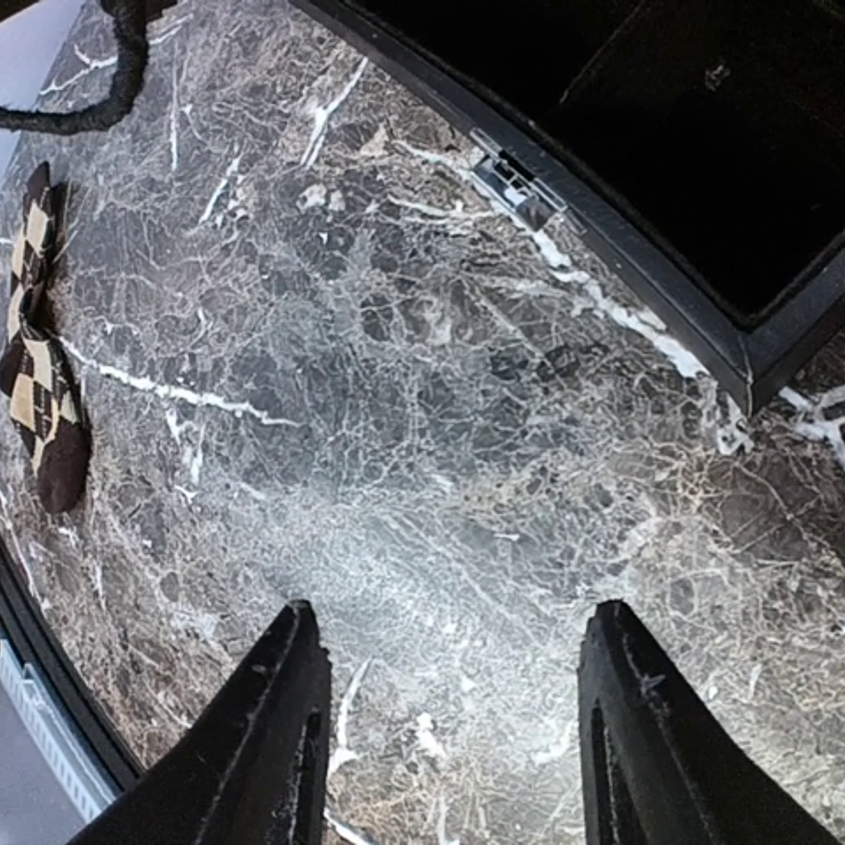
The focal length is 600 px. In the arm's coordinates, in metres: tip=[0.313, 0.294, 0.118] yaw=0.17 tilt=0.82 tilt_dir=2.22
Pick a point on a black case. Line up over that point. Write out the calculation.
Black case: pixel (756, 157)
Spot straight below the gripper: (618, 555)
Error right in the picture ≈ 0.052 m
Error up in the picture ≈ 0.118 m
Picture right, in the arm's axes = (cos(yaw), sin(yaw)) = (cos(0.17), sin(0.17)) = (0.986, 0.169)
Picture up, in the arm's axes = (-sin(yaw), cos(yaw)) = (-0.169, 0.986)
Move = error right × picture right + error up × picture up = 0.052 × (0.986, 0.169) + 0.118 × (-0.169, 0.986) = (0.031, 0.125) m
Target = tip + move = (0.313, 0.294) + (0.031, 0.125) = (0.344, 0.419) m
Length of the move = √(0.031² + 0.125²) = 0.129 m
Lined up already (within 0.02 m)? 0.129 ≥ 0.02, so no
